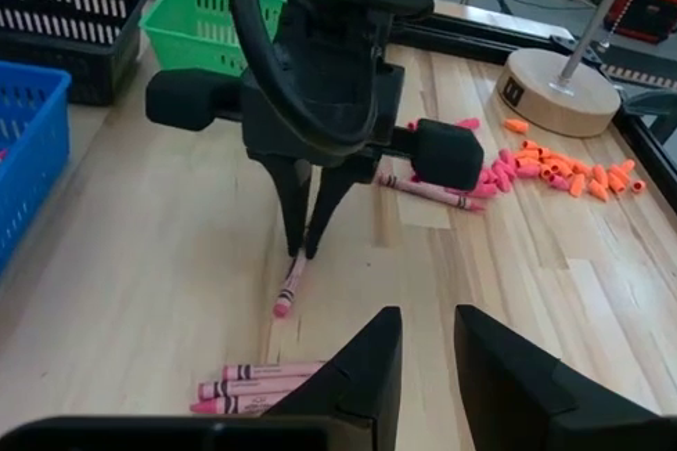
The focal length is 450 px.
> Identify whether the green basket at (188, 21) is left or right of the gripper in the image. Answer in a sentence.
That's left.
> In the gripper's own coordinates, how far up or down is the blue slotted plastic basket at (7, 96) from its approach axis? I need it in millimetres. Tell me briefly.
45 millimeters up in the wrist view.
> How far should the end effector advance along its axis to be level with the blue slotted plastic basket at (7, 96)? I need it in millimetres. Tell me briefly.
Around 205 millimeters to go.
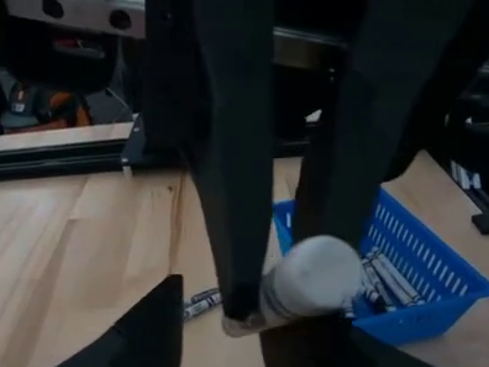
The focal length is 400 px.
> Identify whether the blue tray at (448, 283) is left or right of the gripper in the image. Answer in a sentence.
That's right.
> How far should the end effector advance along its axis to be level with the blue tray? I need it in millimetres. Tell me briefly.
Around 175 millimeters to go.
